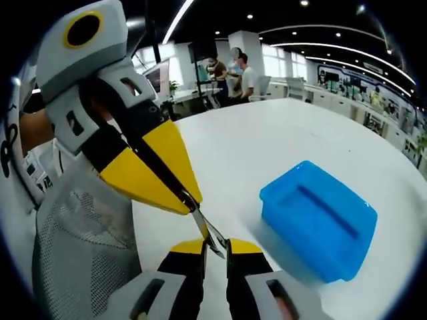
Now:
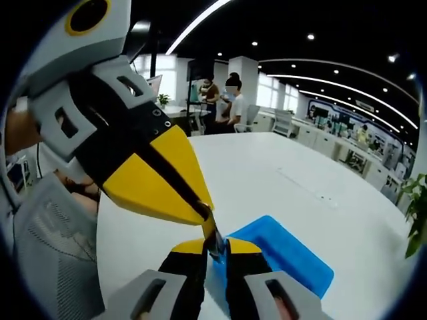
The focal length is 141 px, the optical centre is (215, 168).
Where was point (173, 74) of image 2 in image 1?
[175, 60]
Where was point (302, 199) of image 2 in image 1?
[330, 153]
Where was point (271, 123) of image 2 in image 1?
[285, 91]
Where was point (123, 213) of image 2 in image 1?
hidden
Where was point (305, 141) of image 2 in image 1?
[321, 104]
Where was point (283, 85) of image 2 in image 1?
[288, 53]
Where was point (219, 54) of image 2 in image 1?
[217, 32]
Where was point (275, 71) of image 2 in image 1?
[277, 41]
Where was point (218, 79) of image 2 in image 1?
[222, 56]
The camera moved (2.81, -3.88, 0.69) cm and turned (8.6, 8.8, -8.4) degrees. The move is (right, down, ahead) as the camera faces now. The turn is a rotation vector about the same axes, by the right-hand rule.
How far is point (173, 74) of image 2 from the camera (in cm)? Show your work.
Match in image 1: (175, 60)
Lens distortion: too large to triangulate
Depth by eye ≈ 325.2 cm
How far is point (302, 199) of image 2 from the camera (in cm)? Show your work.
Match in image 1: (330, 153)
Lens distortion: too large to triangulate
Depth by eye ≈ 34.2 cm
